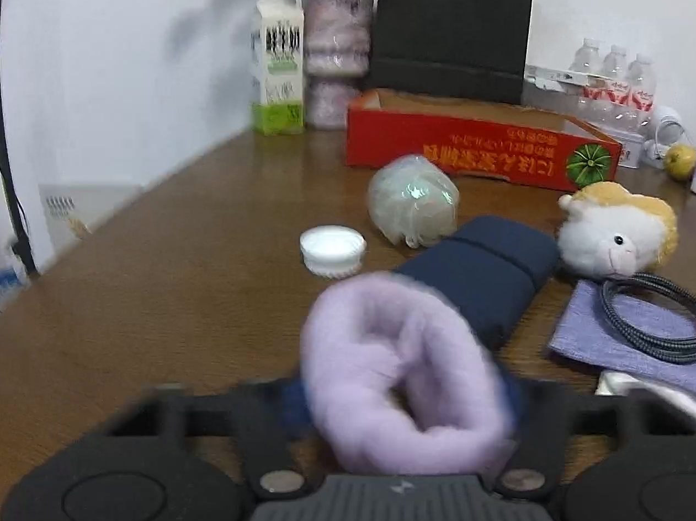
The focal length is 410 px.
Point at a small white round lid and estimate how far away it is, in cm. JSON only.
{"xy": [333, 252], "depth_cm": 25.7}
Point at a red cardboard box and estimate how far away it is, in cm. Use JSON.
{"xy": [520, 145], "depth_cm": 44.9}
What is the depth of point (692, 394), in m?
0.165
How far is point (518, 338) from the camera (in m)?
0.220
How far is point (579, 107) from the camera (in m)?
0.703
